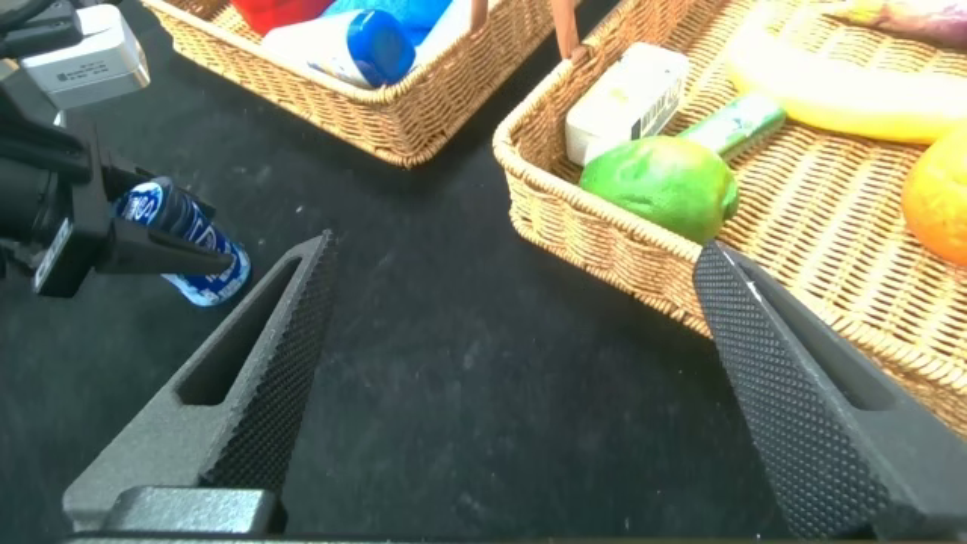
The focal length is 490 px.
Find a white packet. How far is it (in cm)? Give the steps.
Location: (627, 97)
Opposite edges: (573, 160), (679, 54)
Apparent size = sqrt((679 - 573)**2 + (160 - 54)**2) = 150 px
Real size ~ 9.2 cm
Depth = focal length * real size / apparent size = 490 * 9.2 / 150 = 30.1 cm
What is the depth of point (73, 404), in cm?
32.3
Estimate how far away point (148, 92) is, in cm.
50.3
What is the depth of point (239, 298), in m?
0.34
